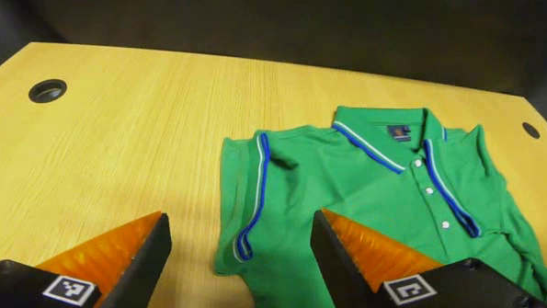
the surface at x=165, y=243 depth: 0.142 m
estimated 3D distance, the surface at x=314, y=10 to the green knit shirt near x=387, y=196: 0.275 m
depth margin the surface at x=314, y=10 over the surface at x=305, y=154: 0.047 m
